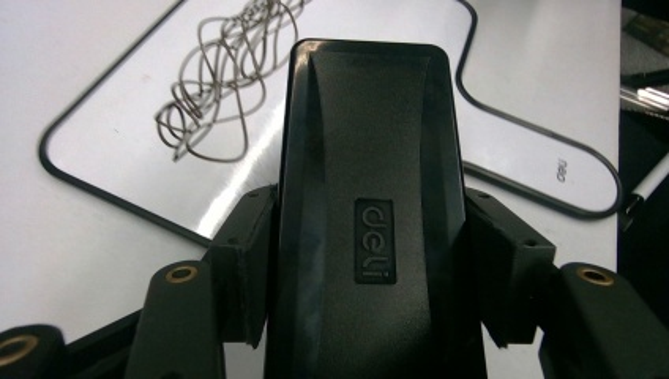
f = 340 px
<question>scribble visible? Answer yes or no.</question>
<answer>yes</answer>
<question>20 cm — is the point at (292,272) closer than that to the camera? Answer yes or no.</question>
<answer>yes</answer>
